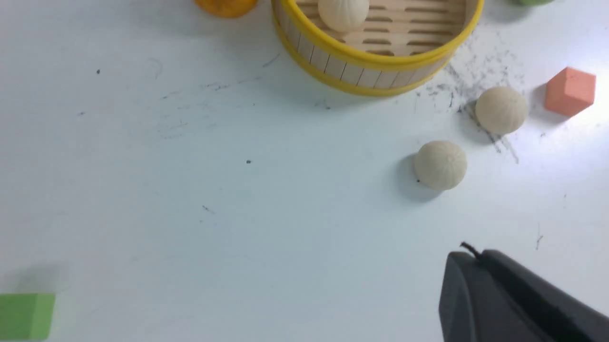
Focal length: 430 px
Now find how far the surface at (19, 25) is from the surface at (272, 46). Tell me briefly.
Straight line: 268 mm.

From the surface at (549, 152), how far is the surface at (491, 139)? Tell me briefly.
approx 68 mm

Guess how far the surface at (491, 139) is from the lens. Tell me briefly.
480 mm, roughly.

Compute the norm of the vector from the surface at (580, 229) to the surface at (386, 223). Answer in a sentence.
It comes to 213 mm.

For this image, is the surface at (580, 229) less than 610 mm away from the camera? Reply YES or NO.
YES

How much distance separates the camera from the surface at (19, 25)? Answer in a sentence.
It's 455 mm away.

